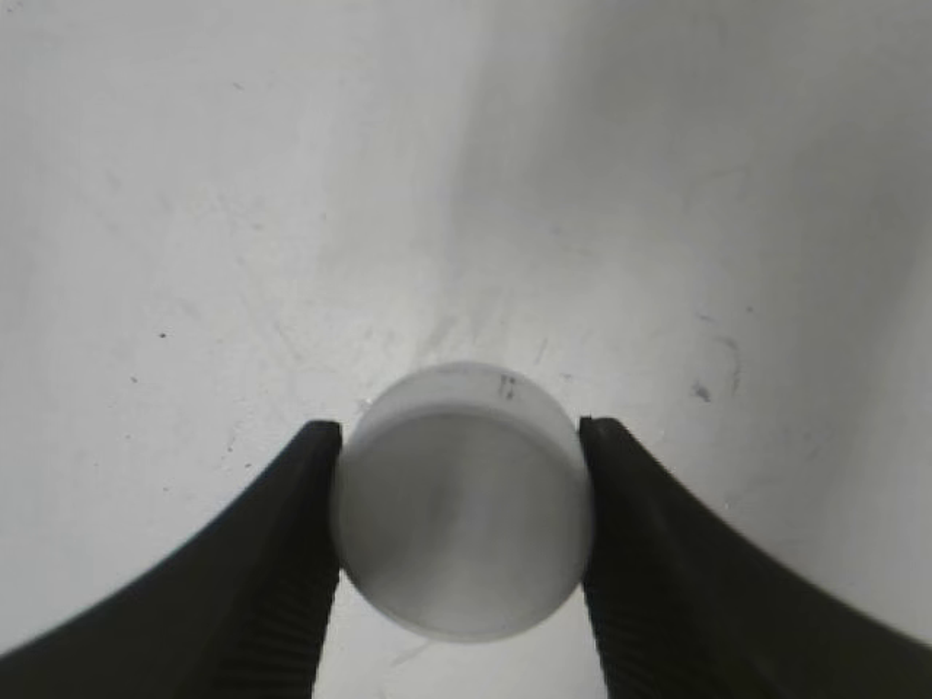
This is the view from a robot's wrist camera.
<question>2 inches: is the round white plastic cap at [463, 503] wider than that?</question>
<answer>Nope</answer>
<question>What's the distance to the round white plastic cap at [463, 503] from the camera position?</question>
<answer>The distance between the lens and the round white plastic cap at [463, 503] is 4.0 inches.</answer>
